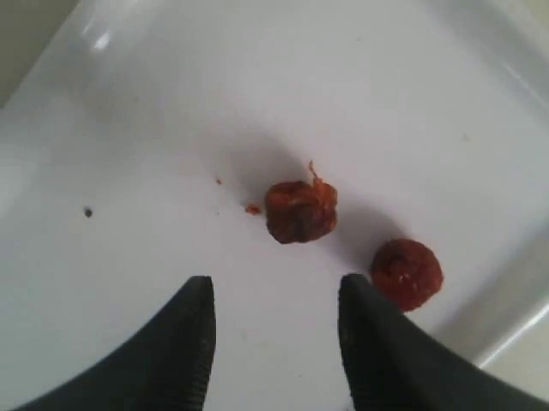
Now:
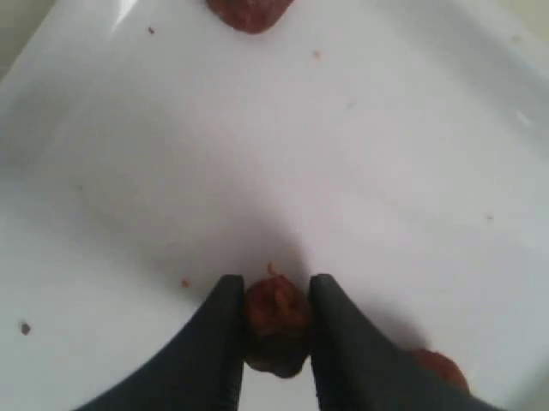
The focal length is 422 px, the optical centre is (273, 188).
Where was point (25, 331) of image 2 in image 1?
[88, 215]
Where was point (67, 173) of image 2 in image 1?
[129, 87]
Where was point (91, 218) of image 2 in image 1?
[147, 125]
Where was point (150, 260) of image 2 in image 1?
[193, 162]
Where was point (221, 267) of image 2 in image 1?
[250, 170]
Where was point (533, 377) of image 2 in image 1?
[494, 268]
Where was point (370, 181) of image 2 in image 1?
[374, 104]
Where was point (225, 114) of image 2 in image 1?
[259, 43]
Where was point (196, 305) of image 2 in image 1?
[228, 200]
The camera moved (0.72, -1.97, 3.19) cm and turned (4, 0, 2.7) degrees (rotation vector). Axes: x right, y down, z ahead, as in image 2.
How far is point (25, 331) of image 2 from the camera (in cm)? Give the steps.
Same point in image 1: (88, 215)
Lens distortion: small
Corrected for the turn = (88, 215) rotated by (-4, 0, -2.7) degrees = (89, 254)
Disparity in y = 254 - 331 = -77 px
Pixels from centre = 254 - 188 = 66 px
Depth = (focal length × move down - pixels from centre × move ahead) / disparity = (422 × (-1.97) - 66 × 3.19) / (-77) = (-831.34 - 210.54) / (-77) = -1041.88 / (-77) = 13.5 cm
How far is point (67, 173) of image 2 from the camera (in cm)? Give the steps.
Same point in image 1: (129, 87)
Lens distortion: small
Corrected for the turn = (129, 87) rotated by (-4, 0, -2.7) degrees = (127, 124)
Disparity in x = 127 - 67 = 60 px
Pixels from centre = 127 - 273 = -146 px
Depth = (focal length × move right - pixels from centre × move ahead) / disparity = (422 × 0.72 - (-146) × 3.19) / 60 = (303.84 - (-465.74)) / 60 = 769.58 / 60 = 12.8 cm
